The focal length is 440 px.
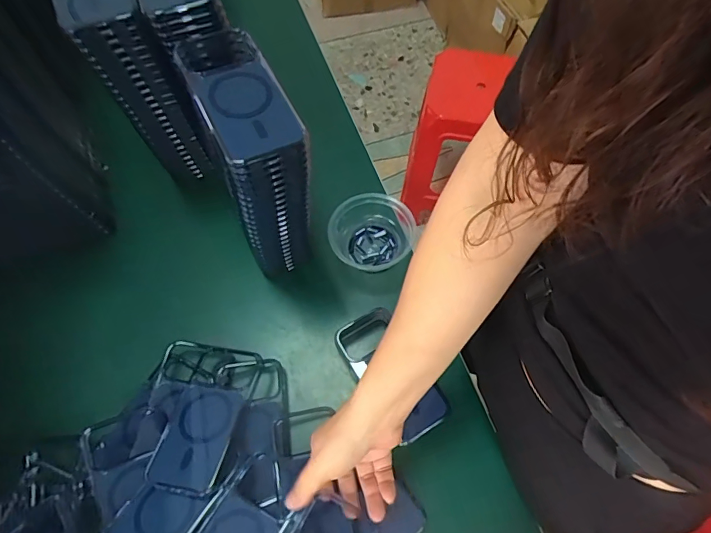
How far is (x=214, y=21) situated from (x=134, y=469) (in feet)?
1.531

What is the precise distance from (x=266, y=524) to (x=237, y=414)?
11.5cm

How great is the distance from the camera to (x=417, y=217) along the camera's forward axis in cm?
148.4

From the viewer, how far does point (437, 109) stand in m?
1.150

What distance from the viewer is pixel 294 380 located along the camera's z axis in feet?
1.740

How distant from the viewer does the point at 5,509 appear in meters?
0.461

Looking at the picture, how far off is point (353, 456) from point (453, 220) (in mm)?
218

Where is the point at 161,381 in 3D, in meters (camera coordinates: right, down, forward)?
(-0.223, 0.133, 0.533)

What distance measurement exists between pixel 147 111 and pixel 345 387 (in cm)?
40.9

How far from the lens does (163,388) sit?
0.526 metres

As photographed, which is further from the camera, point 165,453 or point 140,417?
point 140,417

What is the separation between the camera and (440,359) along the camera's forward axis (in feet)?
1.138

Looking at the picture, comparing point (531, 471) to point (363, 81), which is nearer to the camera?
point (531, 471)

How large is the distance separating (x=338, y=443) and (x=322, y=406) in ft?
0.455

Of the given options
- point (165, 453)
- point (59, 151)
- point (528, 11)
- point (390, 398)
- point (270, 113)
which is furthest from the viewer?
point (528, 11)

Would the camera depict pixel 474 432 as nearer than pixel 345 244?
Yes

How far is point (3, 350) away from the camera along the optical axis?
0.590 meters

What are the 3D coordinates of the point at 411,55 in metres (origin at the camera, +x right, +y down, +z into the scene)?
(0.251, -0.927, 1.911)

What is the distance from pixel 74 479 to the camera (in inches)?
18.03

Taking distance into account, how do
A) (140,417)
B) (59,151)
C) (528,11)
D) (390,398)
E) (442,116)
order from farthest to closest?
(528,11) > (442,116) > (59,151) > (140,417) > (390,398)

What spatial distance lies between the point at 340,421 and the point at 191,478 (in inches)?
7.53

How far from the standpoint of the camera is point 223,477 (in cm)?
46.1

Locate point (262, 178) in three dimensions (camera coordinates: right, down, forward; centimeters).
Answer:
(-8.2, -8.1, 40.9)
